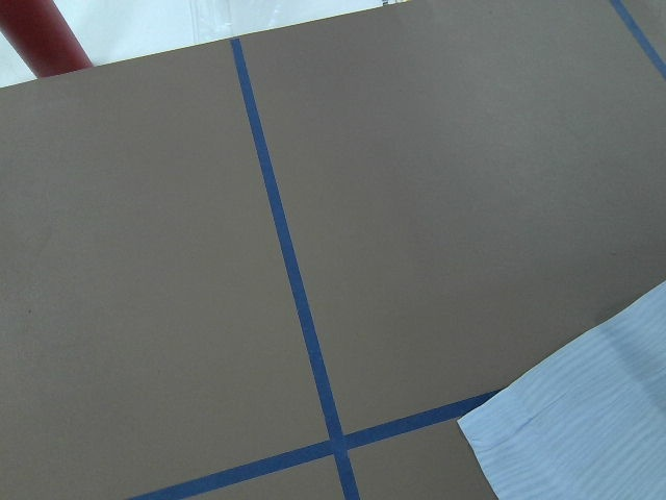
I'd like the distance from the camera to the point at (x=590, y=156). I need it in mm.
=> The distance from the camera to the point at (x=590, y=156) is 435 millimeters.
distance from camera to the point at (x=134, y=406) in mm?
=> The depth of the point at (x=134, y=406) is 356 millimeters.
how far the point at (x=384, y=40) from the point at (x=590, y=156)
I need it in mm.
=> A string stretched from the point at (x=384, y=40) to the point at (x=590, y=156) would measure 228 millimeters.
depth from camera for the point at (x=152, y=139)
I need it in mm.
=> Relative to the camera, the point at (x=152, y=139) sits at a depth of 447 millimeters.
distance camera the point at (x=384, y=40)
I need it in mm.
=> As far as I can tell, the point at (x=384, y=40) is 491 millimeters from the camera.
Say the depth of the point at (x=361, y=178). I need it in mm.
=> From the viewpoint of this photo, the point at (x=361, y=178) is 429 millimeters away.
